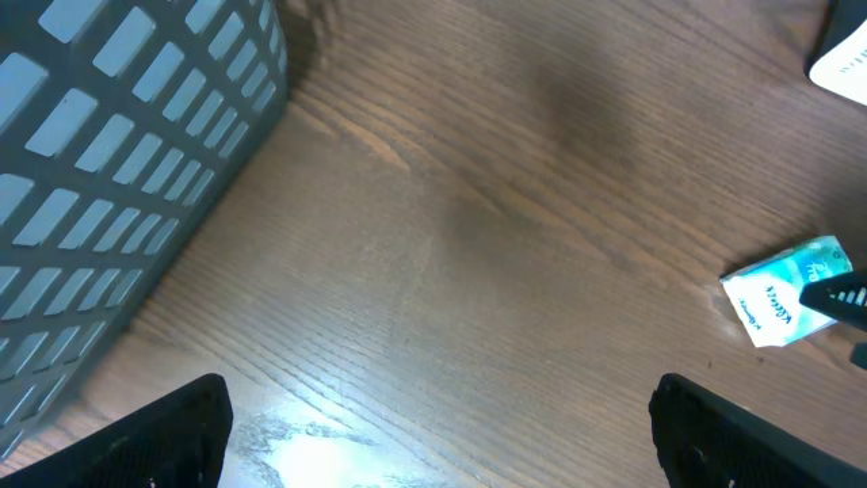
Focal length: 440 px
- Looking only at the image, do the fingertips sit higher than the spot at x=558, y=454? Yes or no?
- yes
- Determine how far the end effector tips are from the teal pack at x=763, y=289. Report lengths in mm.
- 306 millimetres
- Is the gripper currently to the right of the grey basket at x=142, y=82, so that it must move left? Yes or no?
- yes
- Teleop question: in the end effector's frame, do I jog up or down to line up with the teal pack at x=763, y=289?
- down
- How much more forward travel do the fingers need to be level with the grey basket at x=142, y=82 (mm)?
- 117 millimetres
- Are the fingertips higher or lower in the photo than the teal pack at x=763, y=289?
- lower
